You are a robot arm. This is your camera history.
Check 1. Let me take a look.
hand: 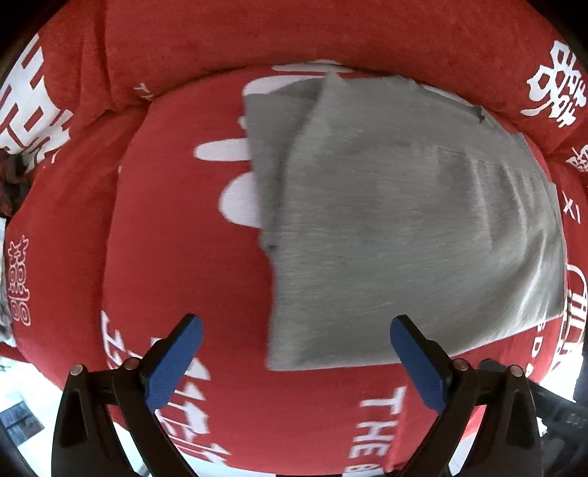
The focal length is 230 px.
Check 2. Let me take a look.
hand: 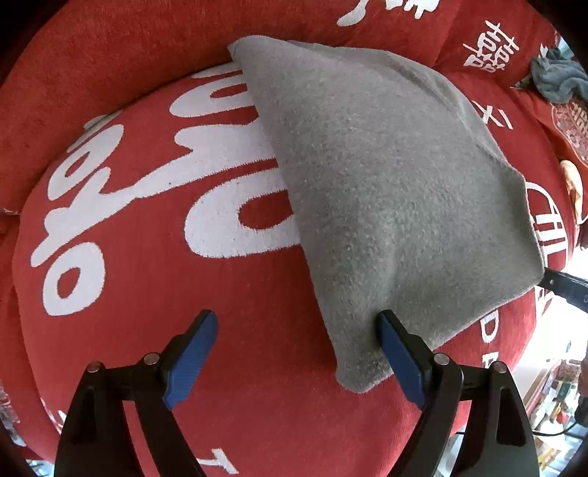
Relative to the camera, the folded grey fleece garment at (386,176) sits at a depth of 13 cm.
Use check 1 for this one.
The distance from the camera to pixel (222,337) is 17 cm.
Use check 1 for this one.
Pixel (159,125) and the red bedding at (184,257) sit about 18 cm from each other.
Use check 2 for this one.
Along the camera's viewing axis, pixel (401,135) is 13 cm out.
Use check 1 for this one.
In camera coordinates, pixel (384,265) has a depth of 16 cm.
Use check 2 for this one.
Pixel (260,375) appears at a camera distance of 13 cm.
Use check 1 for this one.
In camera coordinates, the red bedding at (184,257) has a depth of 19 cm.
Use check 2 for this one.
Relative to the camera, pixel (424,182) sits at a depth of 13 cm.
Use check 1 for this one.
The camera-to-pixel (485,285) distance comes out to 15 cm.
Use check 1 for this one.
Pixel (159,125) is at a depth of 22 cm.
